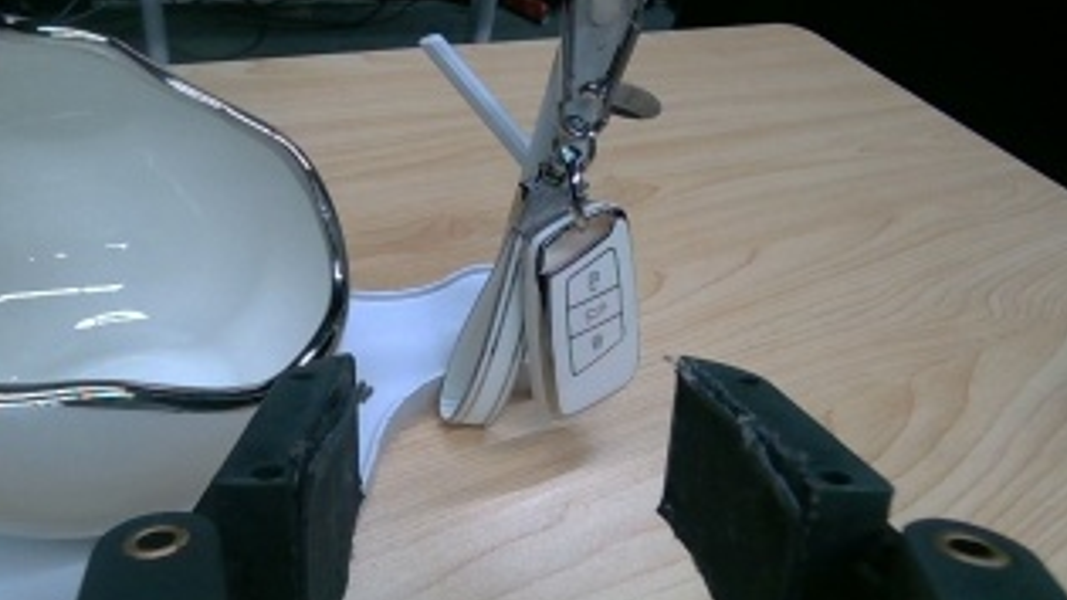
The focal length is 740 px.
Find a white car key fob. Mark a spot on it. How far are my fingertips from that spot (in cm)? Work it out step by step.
Where the fingertips would meet: pixel (510, 415), depth ~ 11.2 cm
White car key fob: pixel (580, 286), depth ~ 22.9 cm
Ahead = object depth - fingertip depth = 22.9 - 11.2 = 11.7 cm
Right of the fingertips ~ 3.3 cm
Down from the fingertips ~ -3.3 cm
Distance = sqrt(ahead**2 + right**2 + down**2) = sqrt(11.7**2 + 3.3**2 + (-3.3)**2) = 12.6 cm
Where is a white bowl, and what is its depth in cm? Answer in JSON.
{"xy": [42, 279], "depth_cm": 22.1}
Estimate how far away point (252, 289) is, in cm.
24.6
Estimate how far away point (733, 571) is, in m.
0.085
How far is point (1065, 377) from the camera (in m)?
0.340
